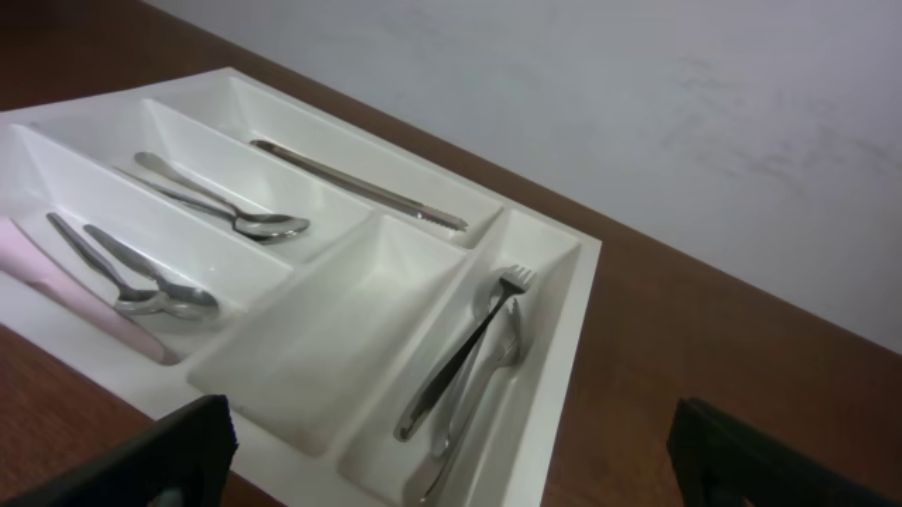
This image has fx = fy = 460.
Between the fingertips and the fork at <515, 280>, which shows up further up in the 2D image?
the fork at <515, 280>
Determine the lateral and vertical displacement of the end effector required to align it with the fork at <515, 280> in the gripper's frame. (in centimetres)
right by 6 centimetres, down by 11 centimetres
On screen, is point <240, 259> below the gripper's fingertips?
no
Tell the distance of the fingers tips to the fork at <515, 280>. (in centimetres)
30 centimetres
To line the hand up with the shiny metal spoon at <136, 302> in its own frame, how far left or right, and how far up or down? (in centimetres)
left by 20 centimetres, down by 8 centimetres
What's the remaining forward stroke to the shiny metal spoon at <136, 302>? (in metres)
0.17 metres
